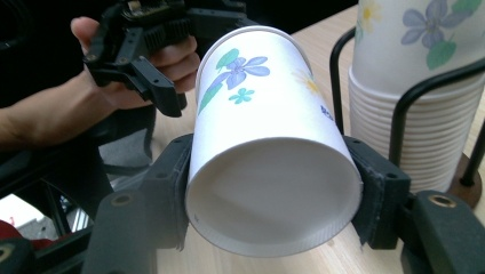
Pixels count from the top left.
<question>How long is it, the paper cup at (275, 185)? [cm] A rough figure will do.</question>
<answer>approx. 9 centimeters</answer>
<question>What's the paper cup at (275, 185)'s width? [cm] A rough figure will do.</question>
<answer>approx. 4 centimeters</answer>
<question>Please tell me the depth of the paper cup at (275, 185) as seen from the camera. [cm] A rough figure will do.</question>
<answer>approx. 6 centimeters</answer>
